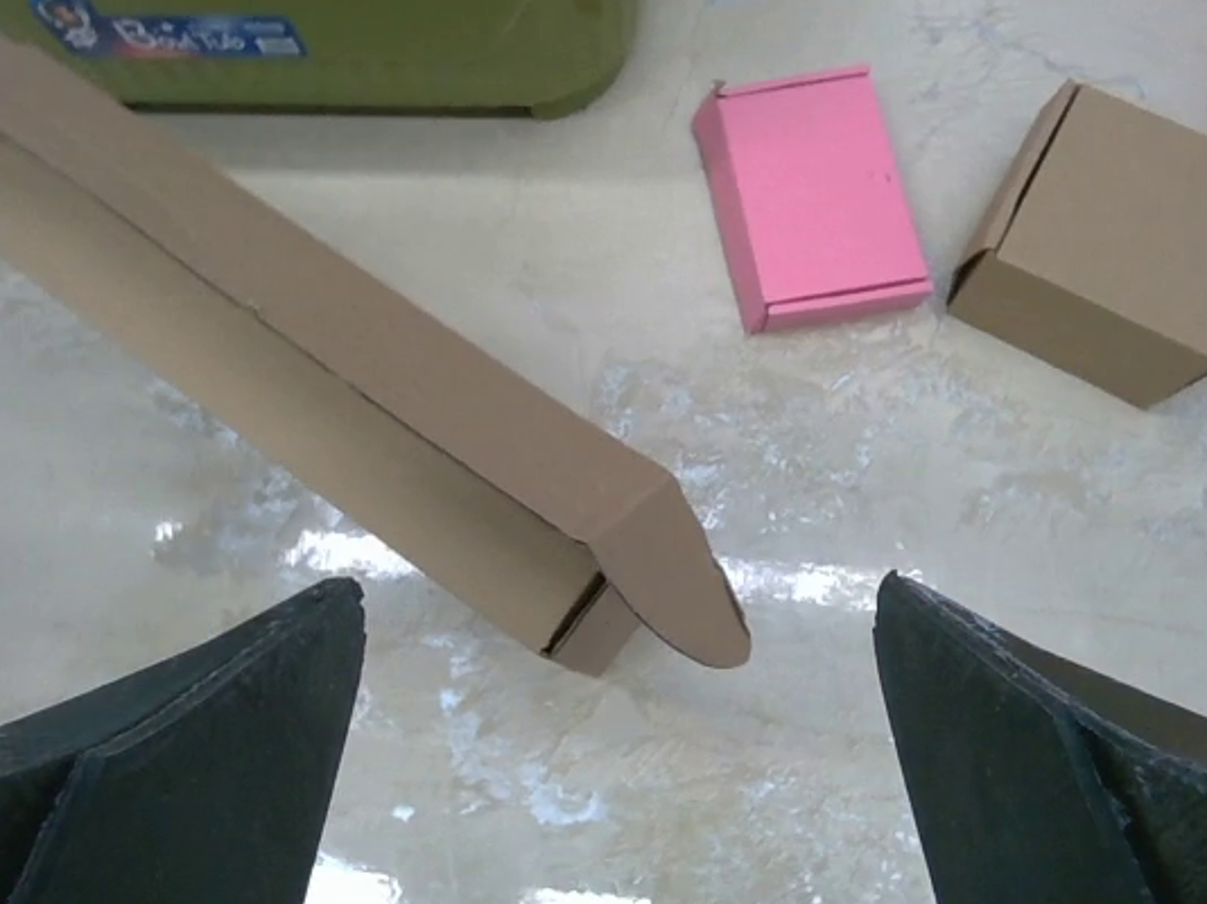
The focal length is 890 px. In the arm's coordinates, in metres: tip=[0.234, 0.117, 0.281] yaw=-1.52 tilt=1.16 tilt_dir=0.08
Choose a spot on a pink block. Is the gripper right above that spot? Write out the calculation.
Pink block: pixel (814, 215)
Spot straight below the gripper: (654, 695)
Offset right in the picture ~ 0.081 m
Offset up in the picture ~ 0.227 m
Picture right, in the arm's axes = (cos(yaw), sin(yaw)) = (cos(-1.52), sin(-1.52)) = (0.051, -0.999)
Picture up, in the arm's axes = (-sin(yaw), cos(yaw)) = (0.999, 0.051)
Move = offset right * picture right + offset up * picture up = 0.081 * (0.051, -0.999) + 0.227 * (0.999, 0.051) = (0.231, -0.069) m
New position = tip + move = (0.234, 0.117) + (0.231, -0.069) = (0.465, 0.048) m
Distance to move = sqrt(0.231**2 + (-0.069)**2) = 0.241 m
Lined up (within 0.02 m)? 0.241 >= 0.02, so no
